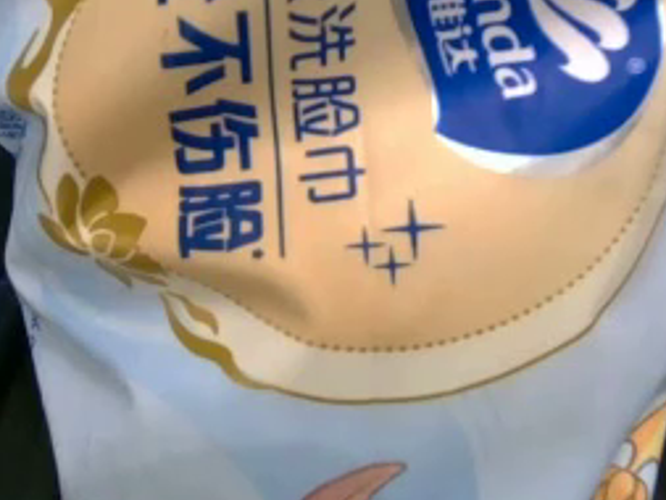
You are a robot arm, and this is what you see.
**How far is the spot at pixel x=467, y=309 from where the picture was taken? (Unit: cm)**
That's 7.7 cm.

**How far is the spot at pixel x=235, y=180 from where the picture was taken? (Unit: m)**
The camera is 0.074 m from the spot at pixel x=235, y=180.

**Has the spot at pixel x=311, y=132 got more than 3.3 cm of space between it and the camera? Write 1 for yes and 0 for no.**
1

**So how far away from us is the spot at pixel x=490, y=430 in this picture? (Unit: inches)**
The depth is 3.2 in.

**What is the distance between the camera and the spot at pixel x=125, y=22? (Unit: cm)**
Maybe 7.0 cm.

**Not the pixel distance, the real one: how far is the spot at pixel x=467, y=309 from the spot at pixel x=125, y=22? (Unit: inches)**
Around 1.5 in.

